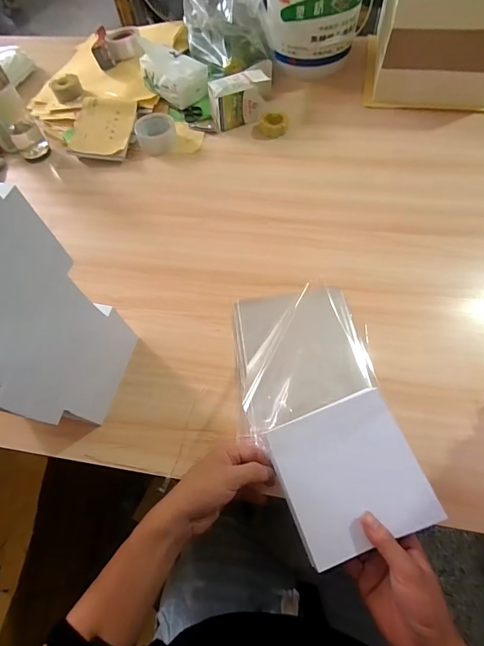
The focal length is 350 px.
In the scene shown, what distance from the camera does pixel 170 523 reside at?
0.367 metres

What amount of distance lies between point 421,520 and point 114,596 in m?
0.320

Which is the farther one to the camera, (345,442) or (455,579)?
(455,579)

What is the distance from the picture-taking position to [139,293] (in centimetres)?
62.9

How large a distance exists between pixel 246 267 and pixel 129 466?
389mm

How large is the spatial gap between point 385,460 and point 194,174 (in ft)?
2.273

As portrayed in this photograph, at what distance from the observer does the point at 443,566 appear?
1.082 metres

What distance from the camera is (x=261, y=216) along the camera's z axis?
74.0 centimetres

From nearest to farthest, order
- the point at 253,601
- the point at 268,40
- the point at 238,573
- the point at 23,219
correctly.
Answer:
1. the point at 23,219
2. the point at 253,601
3. the point at 238,573
4. the point at 268,40

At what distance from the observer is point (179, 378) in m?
0.559

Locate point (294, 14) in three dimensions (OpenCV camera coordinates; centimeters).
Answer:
(12.2, -70.8, 80.8)

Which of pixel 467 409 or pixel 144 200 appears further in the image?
pixel 144 200

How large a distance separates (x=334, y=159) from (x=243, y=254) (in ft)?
1.049

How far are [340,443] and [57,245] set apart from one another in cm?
38.5

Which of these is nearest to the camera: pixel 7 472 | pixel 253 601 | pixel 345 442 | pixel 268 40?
pixel 345 442

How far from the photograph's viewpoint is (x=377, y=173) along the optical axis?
0.756m

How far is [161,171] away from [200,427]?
1.936ft

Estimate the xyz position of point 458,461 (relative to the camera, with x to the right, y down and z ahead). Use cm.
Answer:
(28.7, 18.3, 46.7)

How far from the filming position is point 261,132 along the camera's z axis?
832mm

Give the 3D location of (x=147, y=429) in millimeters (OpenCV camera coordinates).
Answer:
(-140, 159, 523)

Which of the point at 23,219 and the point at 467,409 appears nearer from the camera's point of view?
the point at 23,219

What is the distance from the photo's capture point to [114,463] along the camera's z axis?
0.505m

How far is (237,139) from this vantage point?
0.837m
